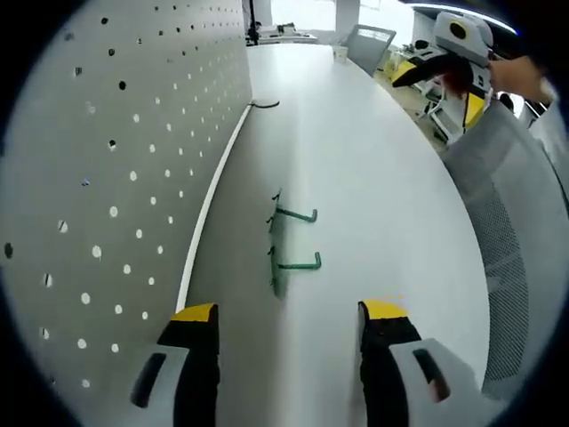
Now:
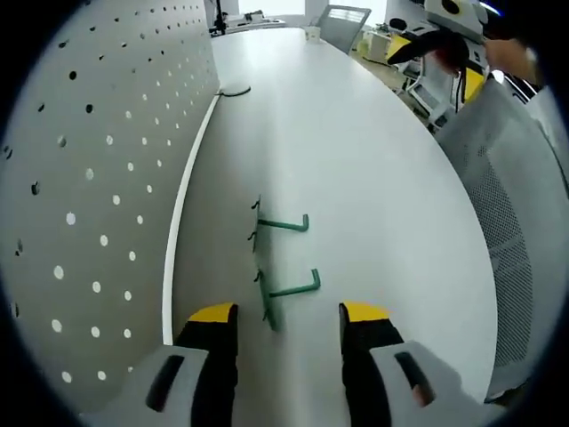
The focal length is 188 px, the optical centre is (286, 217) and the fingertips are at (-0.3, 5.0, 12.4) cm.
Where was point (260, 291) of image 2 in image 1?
[270, 263]
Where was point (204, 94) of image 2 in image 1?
[234, 98]
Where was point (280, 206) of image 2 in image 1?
[296, 200]
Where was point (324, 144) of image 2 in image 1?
[339, 155]
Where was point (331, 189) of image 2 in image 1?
[340, 191]
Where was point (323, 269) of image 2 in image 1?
[325, 253]
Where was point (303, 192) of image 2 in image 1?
[316, 191]
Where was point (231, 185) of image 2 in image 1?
[256, 181]
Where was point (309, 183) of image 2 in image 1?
[322, 185]
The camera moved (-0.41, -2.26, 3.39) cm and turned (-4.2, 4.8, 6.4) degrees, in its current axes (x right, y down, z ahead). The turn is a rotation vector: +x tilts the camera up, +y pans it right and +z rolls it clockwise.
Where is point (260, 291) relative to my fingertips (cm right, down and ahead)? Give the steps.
Same point in image 1: (270, 263)
Lens distortion: too large to triangulate
Estimated depth ≈ 12.8 cm
Right of the camera ≈ -1.9 cm
Down from the camera ≈ 5.4 cm
From the fingertips = (right, down, depth) - fingertips = (-1.9, 5.4, 12.8) - (-0.3, 5.0, 12.4) = (-1.6, 0.4, 0.4) cm
Is that point where the fingertips would close? yes
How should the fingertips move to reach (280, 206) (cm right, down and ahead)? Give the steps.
Same point in image 1: (296, 200)
Lens distortion: small
Without the rotation = (296, 200) rotated by (4.2, -4.8, -6.4) degrees = (278, 186)
Parallax in y = 186 - 206 = -20 px
Pixels from centre = 186 - 217 = -31 px
Depth = (focal length × move down - pixels from centre × move ahead) / parallax = (188 × (-2.26) - (-31) × 3.39) / (-20) = (-424.88 - (-105.09)) / (-20) = -319.79 / (-20) = 16.0 cm
Right of the camera = (x - centre x) × depth / focal length = (280 - 286) × 16.0 / 188 = -0.5 cm
Down from the camera = (y - centre y) × depth / focal length = (206 - 217) × 16.0 / 188 = -0.9 cm
From the fingertips = (right, down, depth) - fingertips = (-0.5, -0.9, 16.0) - (-0.3, 5.0, 12.4) = (-0.2, -5.9, 3.6) cm
Is that point where the fingertips would close? no
